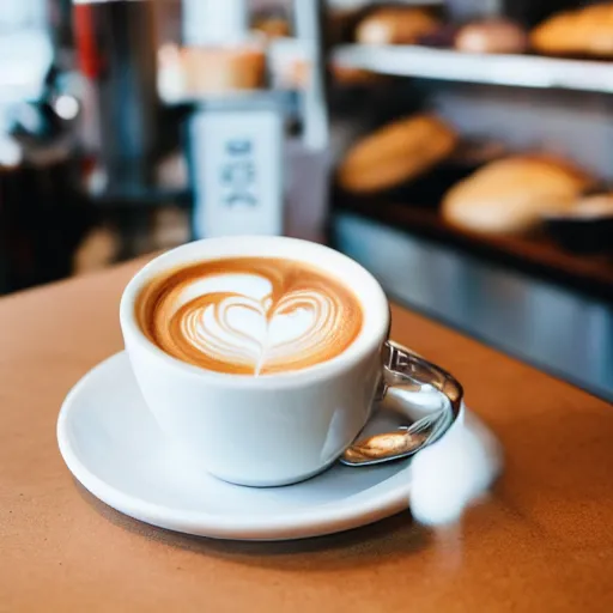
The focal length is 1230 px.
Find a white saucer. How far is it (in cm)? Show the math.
Position in the image: (199, 497)
Edge pixels: (58, 435), (407, 507)
Apparent span = √((407 − 58)² + (507 − 435)²) = 356 px
True span ≈ 13.1 cm
Depth = focal length × true span ÷ apparent span = 1230 × 13.1 ÷ 356 = 45.3 cm
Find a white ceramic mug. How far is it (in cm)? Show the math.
Position in the image: (263, 404)
Edge pixels: (137, 380), (378, 377)
Apparent span = √((378 − 137)² + (380 − 377)²) = 241 px
True span ≈ 8.7 cm
Depth = focal length × true span ÷ apparent span = 1230 × 8.7 ÷ 241 = 44.4 cm
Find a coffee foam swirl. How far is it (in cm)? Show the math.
Position in the image: (249, 315)
Edge pixels: (137, 310), (362, 317)
Apparent span = √((362 − 137)² + (317 − 310)²) = 225 px
True span ≈ 8.6 cm
Depth = focal length × true span ÷ apparent span = 1230 × 8.6 ÷ 225 = 47.0 cm
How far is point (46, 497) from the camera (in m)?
0.47
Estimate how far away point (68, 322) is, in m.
0.62
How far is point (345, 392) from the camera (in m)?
0.44
